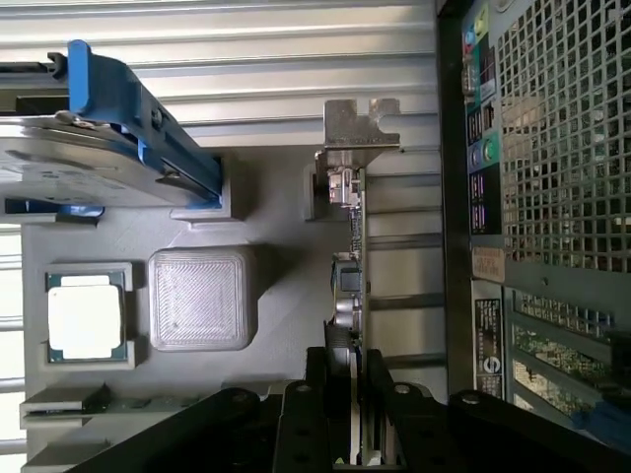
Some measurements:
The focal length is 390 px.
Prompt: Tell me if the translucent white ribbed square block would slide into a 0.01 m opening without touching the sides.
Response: No

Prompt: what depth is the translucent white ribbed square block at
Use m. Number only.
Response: 0.11

